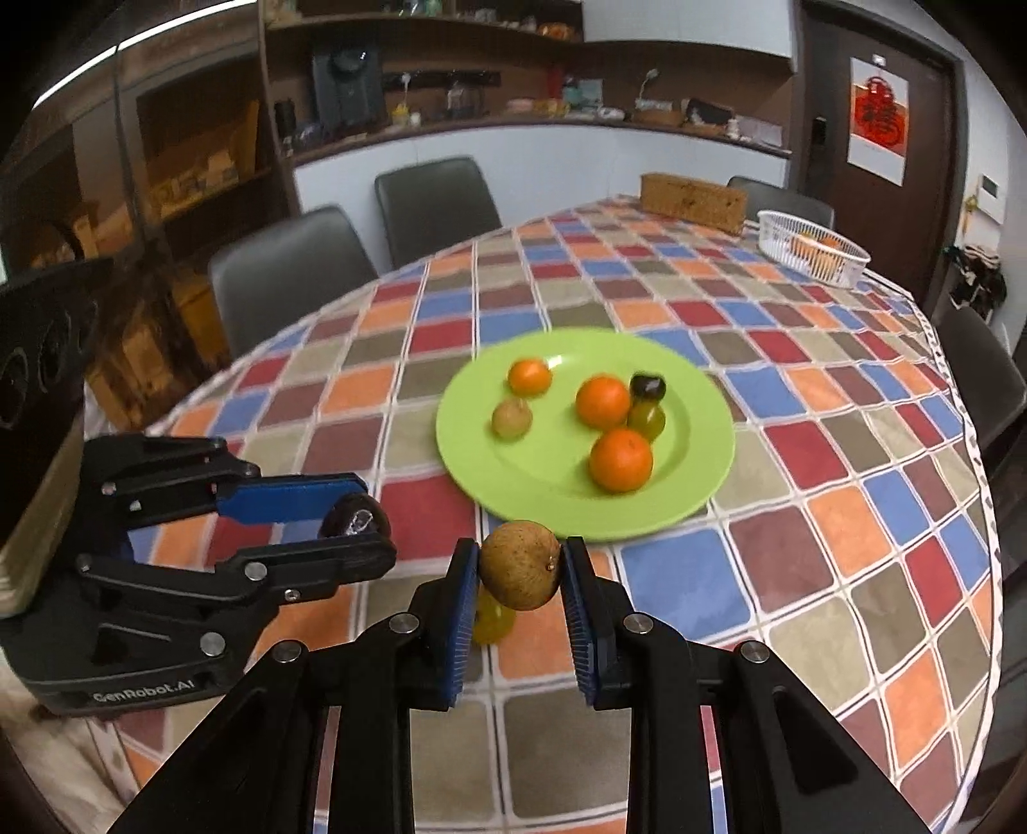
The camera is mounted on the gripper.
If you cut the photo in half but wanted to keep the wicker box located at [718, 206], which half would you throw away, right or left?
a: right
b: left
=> b: left
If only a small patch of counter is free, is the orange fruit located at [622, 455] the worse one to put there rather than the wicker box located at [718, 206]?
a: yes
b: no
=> b: no
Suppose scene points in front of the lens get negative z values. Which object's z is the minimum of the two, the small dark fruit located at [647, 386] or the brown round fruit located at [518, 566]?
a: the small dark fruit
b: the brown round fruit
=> a: the small dark fruit
